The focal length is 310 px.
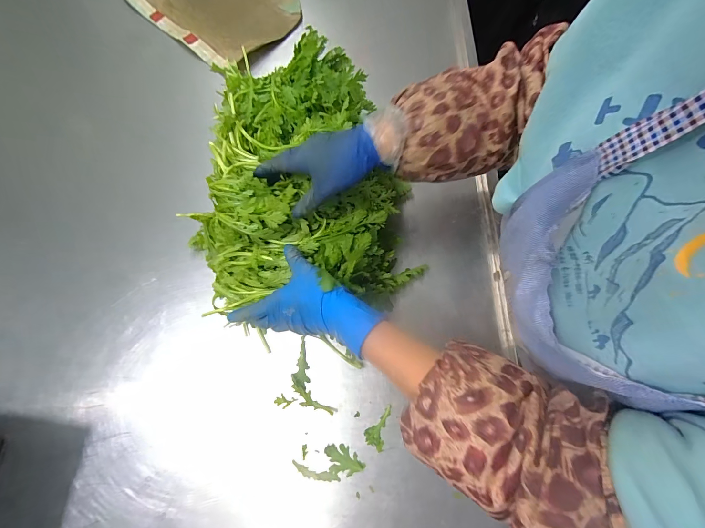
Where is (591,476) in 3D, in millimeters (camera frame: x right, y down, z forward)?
(146, 130, 192)

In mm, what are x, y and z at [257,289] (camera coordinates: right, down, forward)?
(-121, 33, 402)

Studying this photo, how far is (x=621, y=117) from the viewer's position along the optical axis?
0.202 metres

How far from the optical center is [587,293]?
0.227m

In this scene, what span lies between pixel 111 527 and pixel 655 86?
27.53 inches

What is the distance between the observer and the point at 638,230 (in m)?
0.198

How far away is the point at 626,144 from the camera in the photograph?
0.197m

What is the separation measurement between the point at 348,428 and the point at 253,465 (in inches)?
5.46

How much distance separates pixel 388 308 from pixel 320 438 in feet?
0.672

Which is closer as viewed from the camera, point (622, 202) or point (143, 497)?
point (622, 202)

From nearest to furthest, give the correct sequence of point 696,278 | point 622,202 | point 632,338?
point 696,278, point 632,338, point 622,202

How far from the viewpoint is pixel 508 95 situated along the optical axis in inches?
12.15

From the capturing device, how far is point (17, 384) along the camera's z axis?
459 mm

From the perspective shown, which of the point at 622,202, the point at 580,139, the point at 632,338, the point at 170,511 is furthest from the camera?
the point at 170,511

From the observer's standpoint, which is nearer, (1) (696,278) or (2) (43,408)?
(1) (696,278)

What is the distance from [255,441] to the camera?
1.429ft

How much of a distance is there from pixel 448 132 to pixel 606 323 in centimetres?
21.4

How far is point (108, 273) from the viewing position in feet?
1.689

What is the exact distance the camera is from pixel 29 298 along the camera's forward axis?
1.663 ft

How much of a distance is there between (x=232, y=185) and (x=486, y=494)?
1.294 feet

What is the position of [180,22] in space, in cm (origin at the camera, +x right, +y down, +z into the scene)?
(-34.4, -48.4, 63.0)

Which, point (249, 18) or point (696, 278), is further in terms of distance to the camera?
point (249, 18)

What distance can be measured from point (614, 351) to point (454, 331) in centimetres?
28.0
